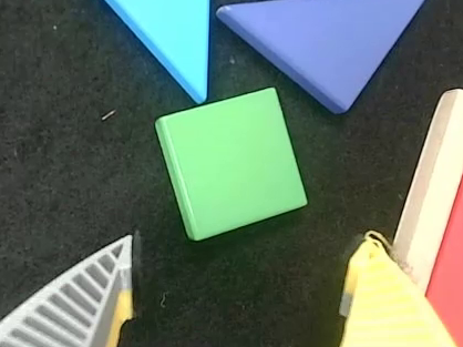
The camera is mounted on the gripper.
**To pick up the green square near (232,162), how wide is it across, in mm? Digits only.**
35

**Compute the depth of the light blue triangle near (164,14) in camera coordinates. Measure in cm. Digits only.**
13.6

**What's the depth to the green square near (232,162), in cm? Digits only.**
13.9

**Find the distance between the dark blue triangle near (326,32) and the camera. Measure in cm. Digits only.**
14.4

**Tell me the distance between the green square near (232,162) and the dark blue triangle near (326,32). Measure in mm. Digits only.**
46

